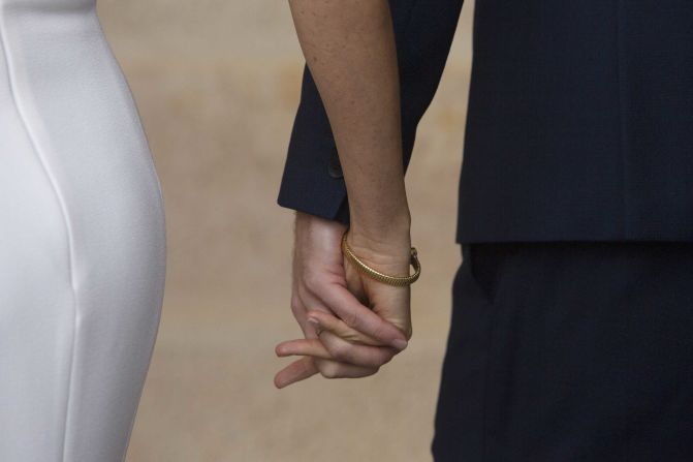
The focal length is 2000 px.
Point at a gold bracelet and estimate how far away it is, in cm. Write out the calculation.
Pixel: (377, 273)
Opposite edges: (342, 251), (417, 278)
Span in the image = √((417 - 342)² + (278 - 251)²) = 80 px
Real span ≈ 6.4 cm
Depth = focal length · real span / span in the image = 2000 · 6.4 / 80 = 160.0 cm
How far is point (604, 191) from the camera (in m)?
1.522
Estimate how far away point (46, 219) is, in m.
1.316
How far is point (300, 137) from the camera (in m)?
1.663
